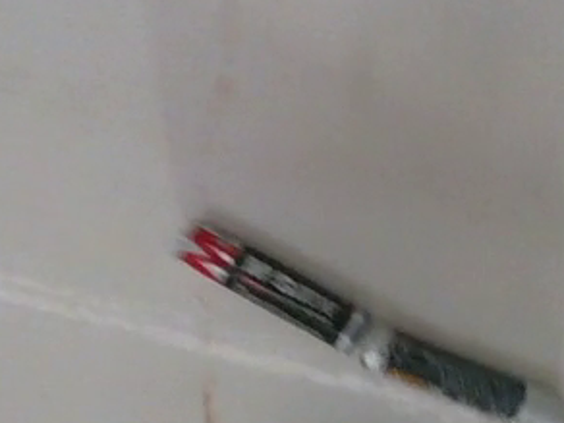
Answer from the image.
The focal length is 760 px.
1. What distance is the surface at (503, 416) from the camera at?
about 16.0 centimetres
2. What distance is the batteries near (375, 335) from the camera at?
about 16.2 centimetres
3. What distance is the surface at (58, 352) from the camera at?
about 18.0 centimetres
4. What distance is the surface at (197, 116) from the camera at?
about 16.3 centimetres
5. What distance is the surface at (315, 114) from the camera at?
about 15.8 centimetres
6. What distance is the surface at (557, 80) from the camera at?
about 14.9 centimetres
